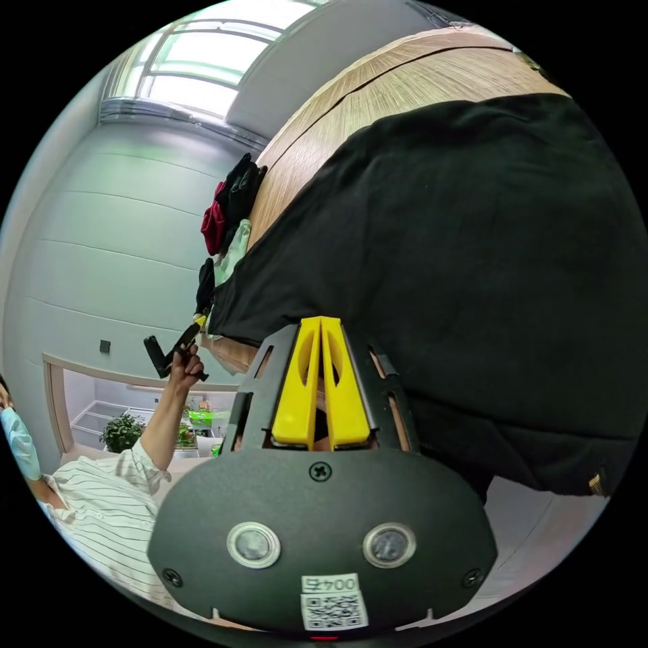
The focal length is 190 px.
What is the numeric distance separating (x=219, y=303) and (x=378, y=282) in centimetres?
69.1

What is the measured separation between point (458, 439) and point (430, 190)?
0.172m

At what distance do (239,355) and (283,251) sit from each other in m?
0.261

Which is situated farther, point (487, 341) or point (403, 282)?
point (403, 282)

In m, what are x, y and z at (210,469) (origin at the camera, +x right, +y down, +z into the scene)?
(-0.034, 0.043, 0.042)

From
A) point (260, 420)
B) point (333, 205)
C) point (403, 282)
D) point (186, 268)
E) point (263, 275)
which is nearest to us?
point (260, 420)

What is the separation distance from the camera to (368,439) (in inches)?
2.39

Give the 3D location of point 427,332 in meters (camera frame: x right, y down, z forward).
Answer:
(0.065, 0.002, 0.105)

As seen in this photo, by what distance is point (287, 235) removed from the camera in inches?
11.86

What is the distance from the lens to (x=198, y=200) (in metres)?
1.516

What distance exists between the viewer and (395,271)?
132 mm

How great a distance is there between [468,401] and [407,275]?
0.090m

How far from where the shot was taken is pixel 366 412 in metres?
0.067

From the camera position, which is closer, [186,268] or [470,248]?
[470,248]

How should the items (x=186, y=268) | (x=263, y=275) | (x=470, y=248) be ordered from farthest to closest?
(x=186, y=268) > (x=263, y=275) > (x=470, y=248)

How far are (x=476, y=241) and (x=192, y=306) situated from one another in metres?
2.012

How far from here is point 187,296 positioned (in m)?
1.530

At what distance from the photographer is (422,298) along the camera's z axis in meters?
0.112

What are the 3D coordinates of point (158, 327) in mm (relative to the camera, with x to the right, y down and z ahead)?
(-1495, -6, 1334)

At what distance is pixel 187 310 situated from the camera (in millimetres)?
1534

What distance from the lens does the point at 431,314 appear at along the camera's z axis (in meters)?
0.105

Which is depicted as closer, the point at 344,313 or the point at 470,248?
the point at 470,248

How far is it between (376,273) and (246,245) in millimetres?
621
